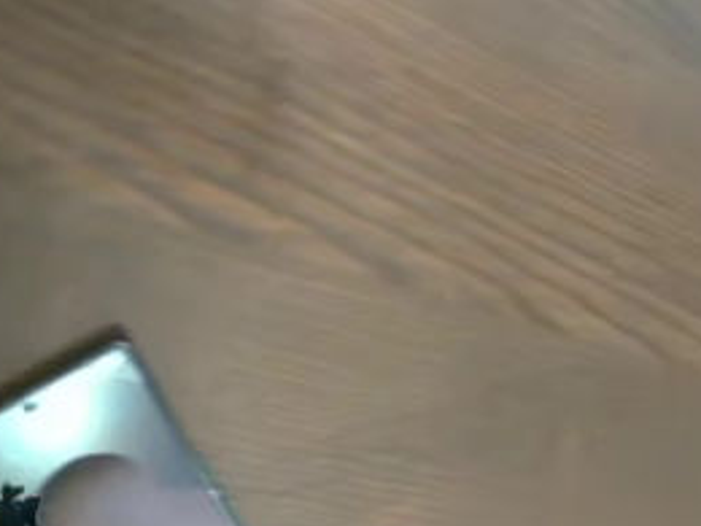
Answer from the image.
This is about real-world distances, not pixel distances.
How much distance lies between the spot at pixel (397, 335) and the spot at pixel (87, 165), point to point? -> Just about 150 mm.
The spot at pixel (632, 184) is how far from the spot at pixel (106, 303)? -> Looks like 300 mm.
How far does the spot at pixel (672, 462) lie from the point of view of this shot? -> I'd say 474 mm.
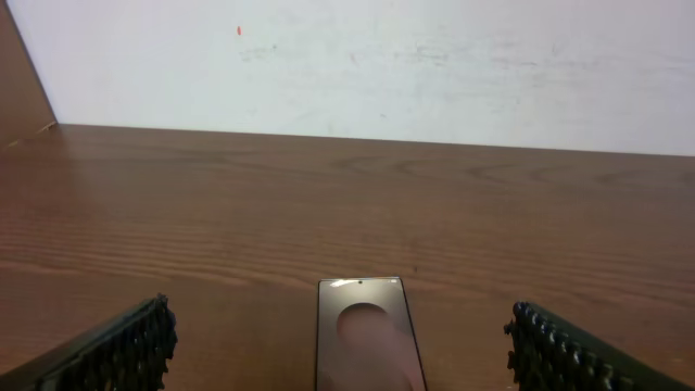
How much distance lies between the spot at pixel (332, 366) and the spot at pixel (411, 207), point to point? -> Just about 234 mm.
The spot at pixel (192, 259) is how far from the spot at pixel (527, 166)? -> Looks like 497 mm.
How far does the spot at pixel (126, 228) lie from the point of view of this shot? -> I'd say 391 mm.
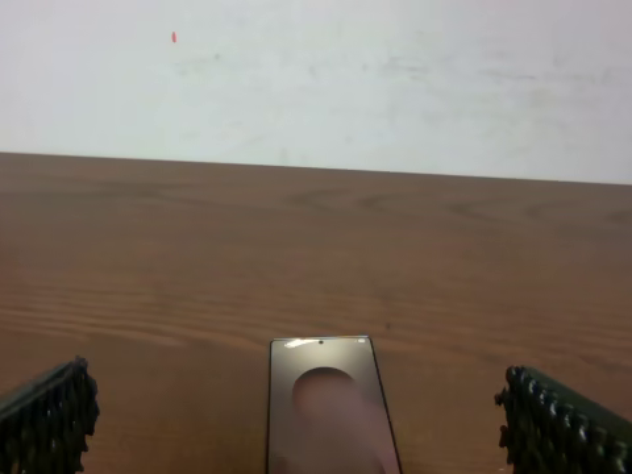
How much distance lies between the spot at pixel (61, 45) and the spot at pixel (36, 61), point to point? -> Just about 46 mm.
The spot at pixel (448, 48) is how far from the spot at pixel (337, 184)? -> Looks like 220 mm.
How far does the spot at pixel (448, 48) lie from the point of view of this shot? -> I'd say 538 mm.
